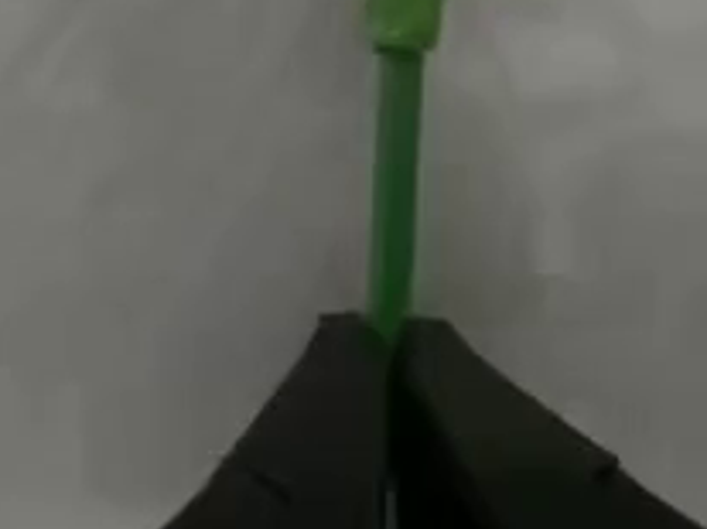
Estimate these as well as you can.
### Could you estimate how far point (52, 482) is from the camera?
Looks like 11.5 centimeters.

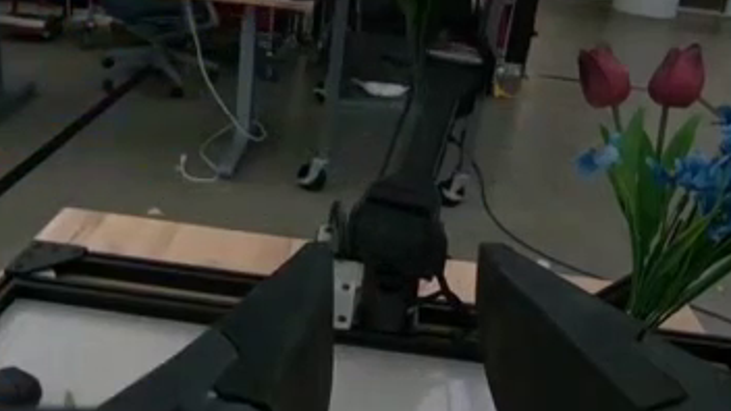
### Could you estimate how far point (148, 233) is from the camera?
Looks like 79.7 centimeters.

